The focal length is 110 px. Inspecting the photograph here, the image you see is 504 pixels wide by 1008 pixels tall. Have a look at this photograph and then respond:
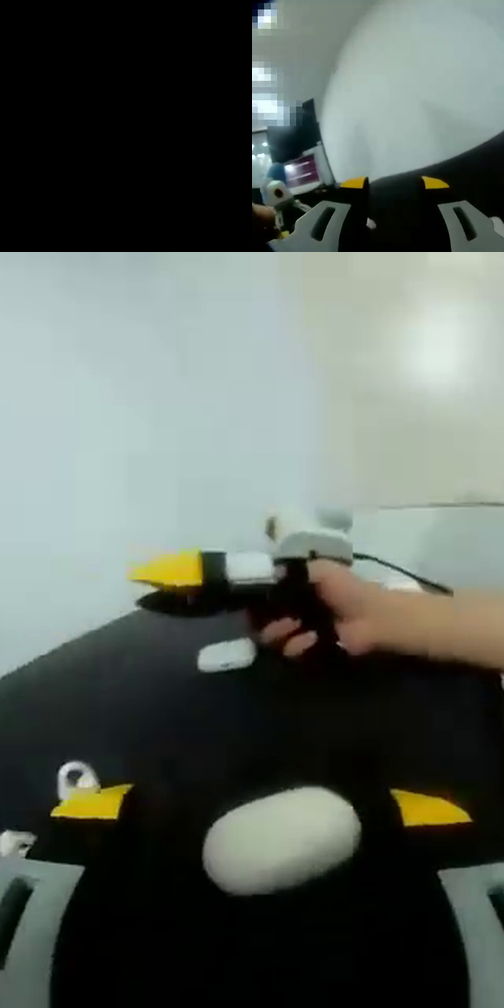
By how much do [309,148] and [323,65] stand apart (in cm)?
137.6

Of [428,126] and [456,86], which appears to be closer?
[456,86]

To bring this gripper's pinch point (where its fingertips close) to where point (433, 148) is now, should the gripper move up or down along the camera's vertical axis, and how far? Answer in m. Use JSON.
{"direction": "down", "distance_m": 0.056}

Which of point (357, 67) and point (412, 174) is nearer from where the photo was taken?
point (412, 174)

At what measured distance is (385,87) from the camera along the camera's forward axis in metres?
0.689

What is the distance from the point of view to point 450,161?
381mm

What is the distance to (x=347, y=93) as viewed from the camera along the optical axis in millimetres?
1104

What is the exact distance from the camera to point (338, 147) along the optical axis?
59.25 inches

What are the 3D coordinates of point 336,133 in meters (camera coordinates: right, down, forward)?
(-0.590, 0.104, 1.490)

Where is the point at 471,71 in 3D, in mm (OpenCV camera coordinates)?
(367, -229, 292)

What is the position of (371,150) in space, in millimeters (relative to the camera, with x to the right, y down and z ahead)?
(-57, 207, 915)

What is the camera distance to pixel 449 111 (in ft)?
1.346

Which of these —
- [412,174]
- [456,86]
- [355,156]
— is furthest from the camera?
[355,156]

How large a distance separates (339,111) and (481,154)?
137.5cm

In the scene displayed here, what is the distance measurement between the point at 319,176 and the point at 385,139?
550mm

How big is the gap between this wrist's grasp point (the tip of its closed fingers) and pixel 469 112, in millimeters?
414

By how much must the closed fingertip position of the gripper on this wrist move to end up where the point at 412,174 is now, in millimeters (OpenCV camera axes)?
(144, 193, 393)

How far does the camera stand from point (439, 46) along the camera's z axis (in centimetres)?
36.7

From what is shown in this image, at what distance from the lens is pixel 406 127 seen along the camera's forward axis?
0.613 metres

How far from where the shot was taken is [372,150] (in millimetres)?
905

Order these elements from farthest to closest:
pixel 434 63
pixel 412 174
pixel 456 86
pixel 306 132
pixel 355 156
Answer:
pixel 355 156 > pixel 306 132 > pixel 412 174 > pixel 434 63 > pixel 456 86

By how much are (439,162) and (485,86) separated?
1.374 ft

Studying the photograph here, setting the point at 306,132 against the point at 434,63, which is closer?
the point at 434,63

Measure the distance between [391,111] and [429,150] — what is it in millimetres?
324

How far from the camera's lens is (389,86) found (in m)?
0.661

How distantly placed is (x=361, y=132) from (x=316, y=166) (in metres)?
0.490

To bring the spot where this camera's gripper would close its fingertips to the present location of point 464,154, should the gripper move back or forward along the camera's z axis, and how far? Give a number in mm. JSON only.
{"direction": "forward", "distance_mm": 222}
